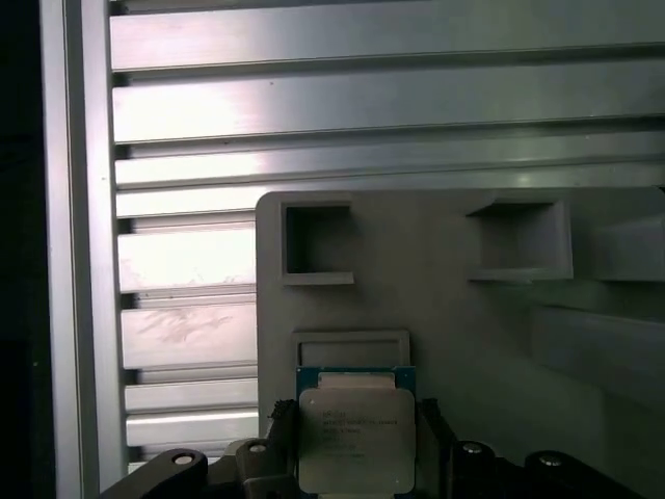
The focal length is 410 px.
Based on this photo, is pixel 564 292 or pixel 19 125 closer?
pixel 564 292

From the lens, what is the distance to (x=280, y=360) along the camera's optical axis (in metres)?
0.209

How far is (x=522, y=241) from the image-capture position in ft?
0.677

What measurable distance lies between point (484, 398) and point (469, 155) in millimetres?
128

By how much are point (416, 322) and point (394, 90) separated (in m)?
0.124

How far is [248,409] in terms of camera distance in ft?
0.703

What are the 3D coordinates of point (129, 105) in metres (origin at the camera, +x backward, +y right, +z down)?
(-0.220, -0.109, -0.081)

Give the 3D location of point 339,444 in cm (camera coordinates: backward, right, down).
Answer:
(-15.1, 0.3, 7.0)

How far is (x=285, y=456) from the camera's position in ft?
0.380

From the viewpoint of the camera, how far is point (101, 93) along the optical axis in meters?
0.220

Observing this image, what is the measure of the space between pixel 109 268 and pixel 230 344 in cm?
7.6

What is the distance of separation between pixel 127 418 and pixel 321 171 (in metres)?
0.166

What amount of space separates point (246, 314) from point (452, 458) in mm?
132

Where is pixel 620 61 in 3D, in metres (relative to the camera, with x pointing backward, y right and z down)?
(-0.224, 0.160, -0.107)

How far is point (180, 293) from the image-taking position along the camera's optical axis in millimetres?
217

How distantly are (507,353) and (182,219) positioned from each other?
18.4 cm

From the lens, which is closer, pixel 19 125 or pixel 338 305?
pixel 338 305

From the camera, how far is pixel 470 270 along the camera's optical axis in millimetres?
211

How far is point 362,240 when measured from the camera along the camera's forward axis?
0.698ft

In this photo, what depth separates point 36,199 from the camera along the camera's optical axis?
3.446ft
